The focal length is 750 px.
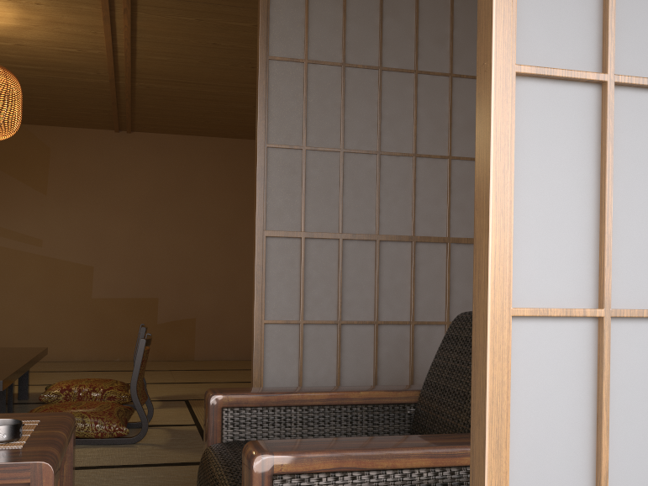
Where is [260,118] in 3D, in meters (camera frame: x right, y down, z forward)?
(-0.21, -0.41, 2.50)

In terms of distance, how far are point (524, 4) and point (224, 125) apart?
4830 mm

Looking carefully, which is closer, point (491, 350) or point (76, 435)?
point (491, 350)

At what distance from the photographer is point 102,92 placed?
21.6 ft

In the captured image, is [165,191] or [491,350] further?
[165,191]

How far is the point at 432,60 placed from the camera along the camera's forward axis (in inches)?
151

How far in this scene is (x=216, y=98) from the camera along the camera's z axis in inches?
265

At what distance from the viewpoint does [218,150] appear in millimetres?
8433

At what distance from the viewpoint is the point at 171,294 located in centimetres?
821

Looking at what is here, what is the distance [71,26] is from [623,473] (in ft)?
13.8

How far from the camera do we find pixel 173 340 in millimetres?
8185

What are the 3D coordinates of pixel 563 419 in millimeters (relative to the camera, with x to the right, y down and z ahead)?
(1110, 816, 3415)

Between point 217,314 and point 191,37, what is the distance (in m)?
3.89

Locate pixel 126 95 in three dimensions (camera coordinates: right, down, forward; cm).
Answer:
(-172, -128, 658)

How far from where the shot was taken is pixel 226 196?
8421 mm

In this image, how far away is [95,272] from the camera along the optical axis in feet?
26.3

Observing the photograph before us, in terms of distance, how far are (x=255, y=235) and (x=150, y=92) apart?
14.7 ft

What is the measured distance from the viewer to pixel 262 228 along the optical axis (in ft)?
8.14

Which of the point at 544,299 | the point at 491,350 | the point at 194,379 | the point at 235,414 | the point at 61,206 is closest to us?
the point at 491,350

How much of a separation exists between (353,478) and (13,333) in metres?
7.28

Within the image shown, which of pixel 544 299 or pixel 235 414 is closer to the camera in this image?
pixel 235 414

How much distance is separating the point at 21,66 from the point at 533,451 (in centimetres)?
475

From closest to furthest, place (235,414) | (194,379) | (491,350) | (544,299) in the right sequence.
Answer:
(491,350), (235,414), (544,299), (194,379)
